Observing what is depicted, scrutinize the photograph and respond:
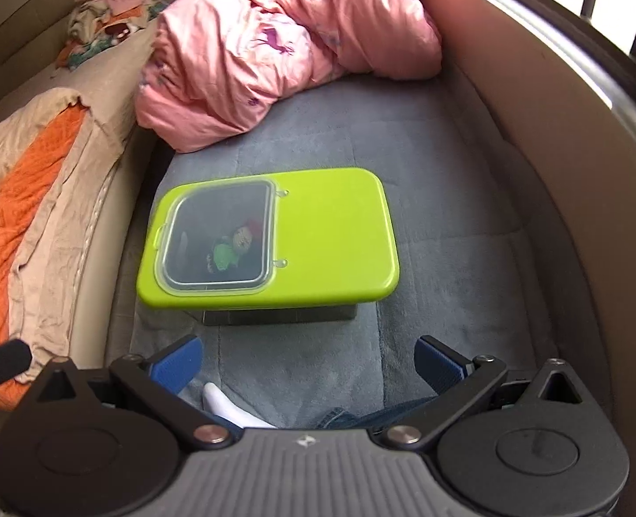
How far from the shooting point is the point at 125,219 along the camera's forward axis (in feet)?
3.302

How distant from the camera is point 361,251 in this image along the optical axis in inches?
16.71

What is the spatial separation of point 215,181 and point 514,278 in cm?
54.0

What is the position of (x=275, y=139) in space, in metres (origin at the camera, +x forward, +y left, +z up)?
(0.763, 0.103, 0.293)

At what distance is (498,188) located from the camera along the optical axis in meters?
0.595

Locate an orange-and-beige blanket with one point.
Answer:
[19, 193]

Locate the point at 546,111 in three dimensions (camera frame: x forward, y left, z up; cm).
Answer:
(43.6, -40.8, 26.4)

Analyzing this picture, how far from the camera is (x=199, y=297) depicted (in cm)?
40.6

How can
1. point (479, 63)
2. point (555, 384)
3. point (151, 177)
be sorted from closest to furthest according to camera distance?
point (555, 384)
point (479, 63)
point (151, 177)

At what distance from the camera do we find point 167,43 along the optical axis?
24.37 inches

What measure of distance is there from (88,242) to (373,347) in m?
0.841

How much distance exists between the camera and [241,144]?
2.524 ft

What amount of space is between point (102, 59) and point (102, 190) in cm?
69.5

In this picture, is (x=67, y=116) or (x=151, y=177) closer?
(x=67, y=116)

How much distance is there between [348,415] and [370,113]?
67.8 cm

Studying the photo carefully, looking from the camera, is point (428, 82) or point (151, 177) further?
point (151, 177)

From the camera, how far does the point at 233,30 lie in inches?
24.10

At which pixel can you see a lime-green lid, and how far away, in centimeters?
(332,237), 43.9 centimeters

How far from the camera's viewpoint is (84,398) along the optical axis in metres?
0.058

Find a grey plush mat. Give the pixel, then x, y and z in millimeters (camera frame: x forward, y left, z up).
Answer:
(438, 237), at (560, -216, 38)

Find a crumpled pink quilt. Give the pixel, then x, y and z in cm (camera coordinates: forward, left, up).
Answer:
(271, 43), at (62.3, 10.3, 48.9)
